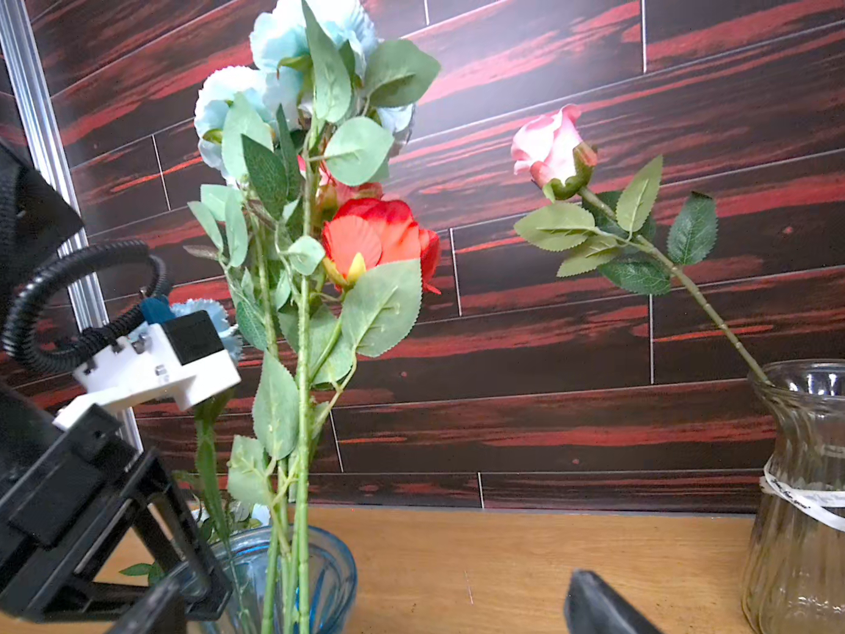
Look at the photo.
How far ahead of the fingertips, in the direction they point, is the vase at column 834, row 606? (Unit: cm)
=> 13.8 cm
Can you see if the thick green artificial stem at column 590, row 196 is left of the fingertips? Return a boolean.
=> false
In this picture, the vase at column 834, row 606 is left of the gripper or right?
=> right
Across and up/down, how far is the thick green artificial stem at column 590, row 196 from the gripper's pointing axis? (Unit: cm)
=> right 17.2 cm, up 5.3 cm
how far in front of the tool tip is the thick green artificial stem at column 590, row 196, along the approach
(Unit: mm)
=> 282 mm
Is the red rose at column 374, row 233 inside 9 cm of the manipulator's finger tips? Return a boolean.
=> false
